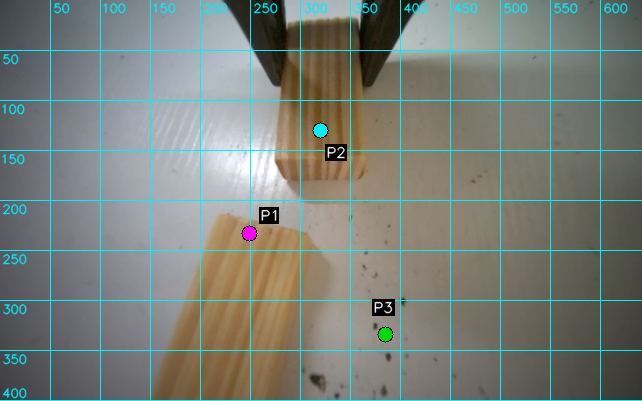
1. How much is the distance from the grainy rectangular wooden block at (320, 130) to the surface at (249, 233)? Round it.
4 cm.
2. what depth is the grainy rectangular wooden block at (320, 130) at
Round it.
7 cm.
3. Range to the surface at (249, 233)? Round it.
7 cm.
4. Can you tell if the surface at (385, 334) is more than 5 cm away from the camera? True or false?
True.
